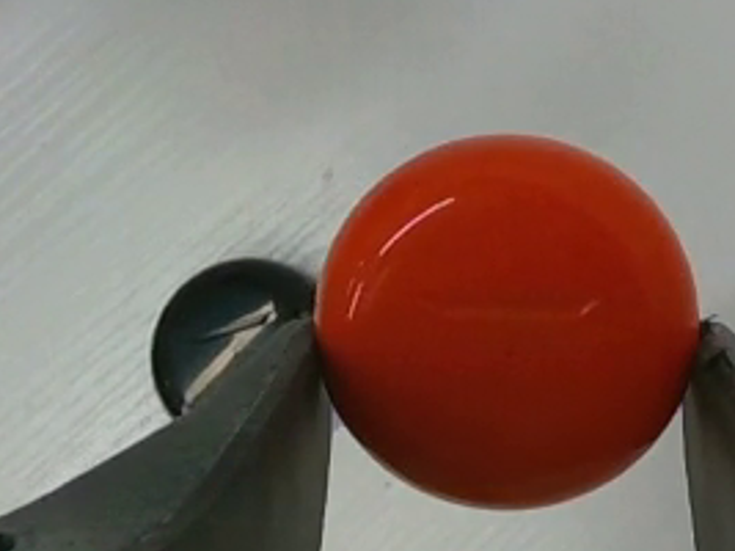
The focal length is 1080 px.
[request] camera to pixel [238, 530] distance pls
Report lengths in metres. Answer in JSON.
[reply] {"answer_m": 0.094}
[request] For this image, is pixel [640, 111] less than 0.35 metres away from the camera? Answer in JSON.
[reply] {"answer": true}
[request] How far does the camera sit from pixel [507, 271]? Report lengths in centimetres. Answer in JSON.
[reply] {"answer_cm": 12.8}
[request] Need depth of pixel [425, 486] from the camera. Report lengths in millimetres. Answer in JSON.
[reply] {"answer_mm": 139}
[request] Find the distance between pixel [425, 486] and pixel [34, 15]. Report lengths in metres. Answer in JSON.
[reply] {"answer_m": 0.228}
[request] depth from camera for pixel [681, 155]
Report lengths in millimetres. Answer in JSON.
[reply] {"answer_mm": 275}
